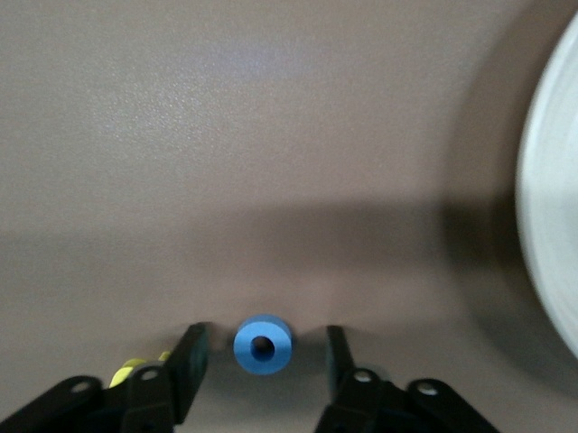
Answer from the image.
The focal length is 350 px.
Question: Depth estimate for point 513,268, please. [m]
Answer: 0.144 meters

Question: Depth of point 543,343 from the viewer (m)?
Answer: 0.147 meters

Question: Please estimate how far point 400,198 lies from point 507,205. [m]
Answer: 0.043 meters

